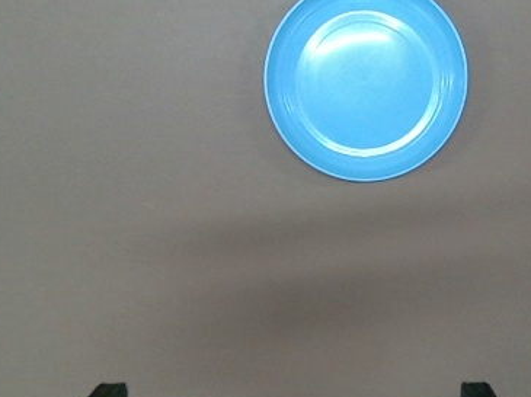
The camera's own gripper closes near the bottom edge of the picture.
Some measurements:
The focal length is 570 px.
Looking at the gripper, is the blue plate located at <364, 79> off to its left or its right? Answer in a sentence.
From the hand's current position, the blue plate located at <364, 79> is to the right.

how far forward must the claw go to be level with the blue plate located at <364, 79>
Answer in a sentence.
Depth-wise, along the approach, the blue plate located at <364, 79> lies in front of the fingers by 41.3 centimeters.

